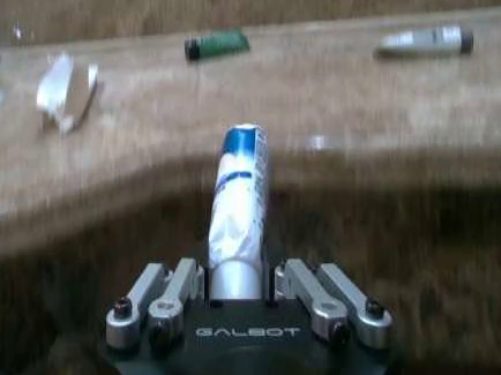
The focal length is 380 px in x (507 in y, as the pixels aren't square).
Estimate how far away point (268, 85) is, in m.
0.45
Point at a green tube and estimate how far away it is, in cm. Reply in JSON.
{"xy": [224, 42], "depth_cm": 57.0}
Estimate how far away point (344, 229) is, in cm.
37.6
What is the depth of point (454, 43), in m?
0.46
